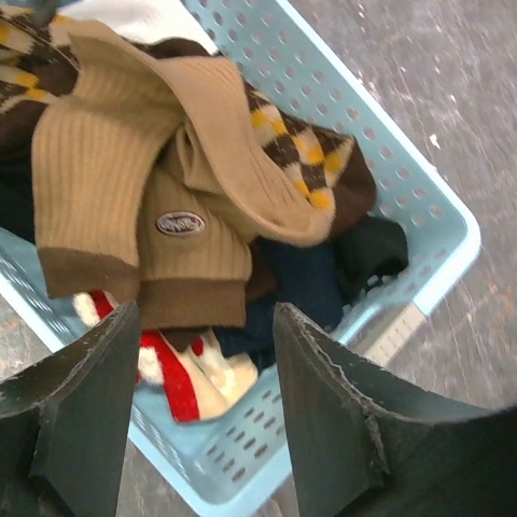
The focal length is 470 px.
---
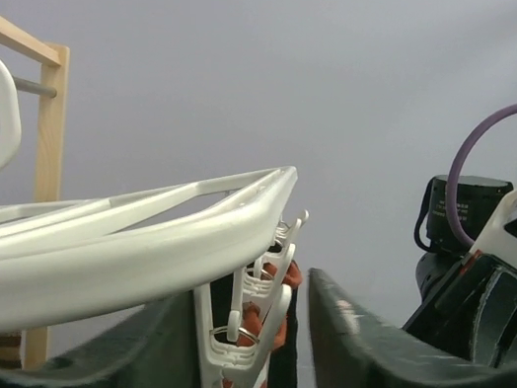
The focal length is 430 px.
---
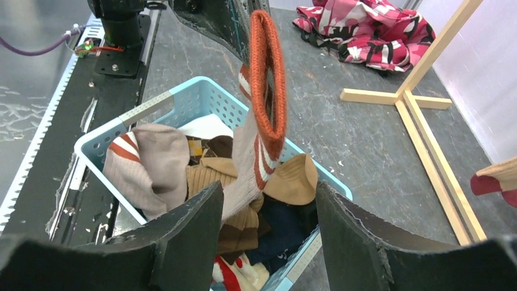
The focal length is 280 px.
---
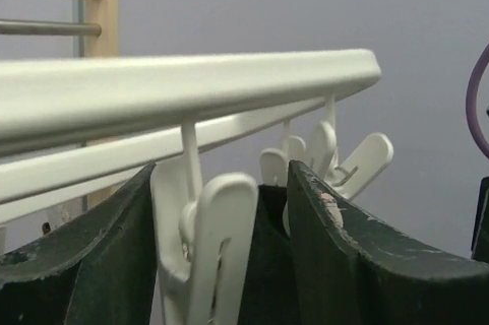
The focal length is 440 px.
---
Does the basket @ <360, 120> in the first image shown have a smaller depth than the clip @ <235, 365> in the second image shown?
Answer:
No
